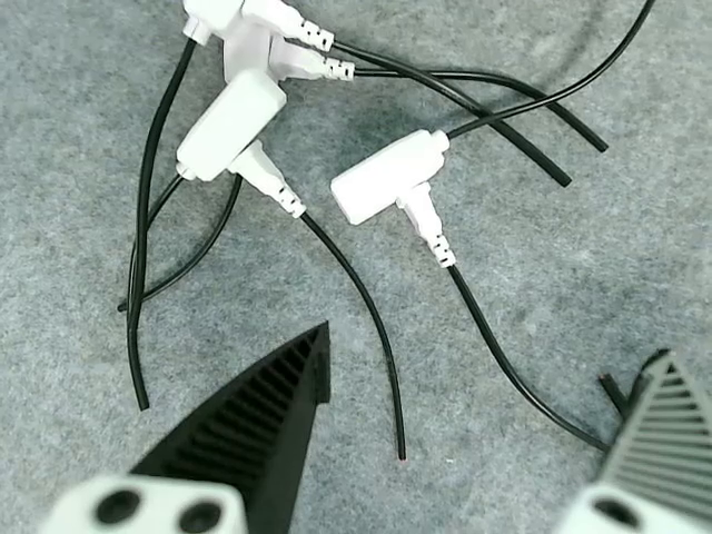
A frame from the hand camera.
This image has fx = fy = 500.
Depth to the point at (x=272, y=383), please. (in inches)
4.1 in.
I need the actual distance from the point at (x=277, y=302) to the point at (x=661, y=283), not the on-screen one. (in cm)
17.6 cm.
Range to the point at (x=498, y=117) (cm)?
23.2 cm.
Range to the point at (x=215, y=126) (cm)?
20.3 cm.
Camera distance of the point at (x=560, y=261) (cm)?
23.0 cm.
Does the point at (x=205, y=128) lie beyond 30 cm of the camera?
No.
